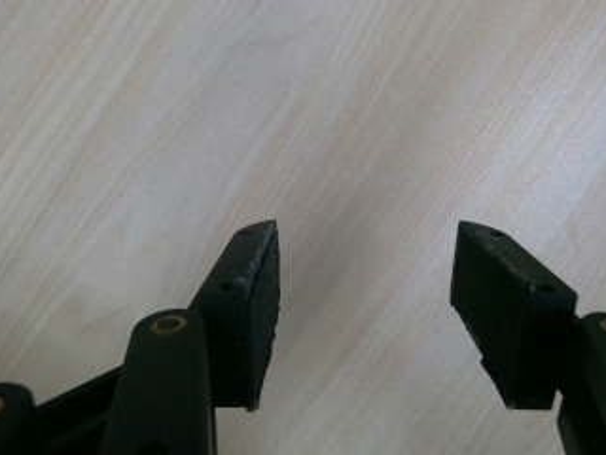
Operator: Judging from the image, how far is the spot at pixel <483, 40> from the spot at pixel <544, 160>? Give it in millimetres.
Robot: 54 mm.
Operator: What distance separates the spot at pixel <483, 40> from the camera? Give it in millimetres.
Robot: 159 mm.
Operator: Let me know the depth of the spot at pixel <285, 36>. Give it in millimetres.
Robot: 166 mm.
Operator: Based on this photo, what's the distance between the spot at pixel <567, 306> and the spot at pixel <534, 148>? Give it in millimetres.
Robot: 115 mm.
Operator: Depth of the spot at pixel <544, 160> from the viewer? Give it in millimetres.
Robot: 160 mm.
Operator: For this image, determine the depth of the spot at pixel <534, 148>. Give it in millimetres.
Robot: 160 mm.
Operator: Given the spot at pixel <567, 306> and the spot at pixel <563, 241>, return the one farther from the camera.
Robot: The spot at pixel <563, 241>.
